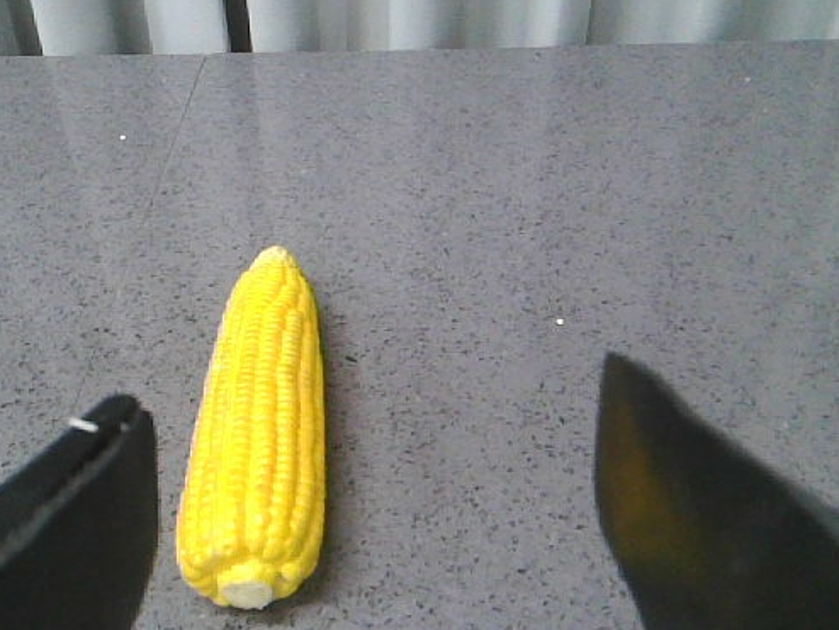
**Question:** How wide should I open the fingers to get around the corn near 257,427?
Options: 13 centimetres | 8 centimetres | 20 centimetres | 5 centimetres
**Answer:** 5 centimetres

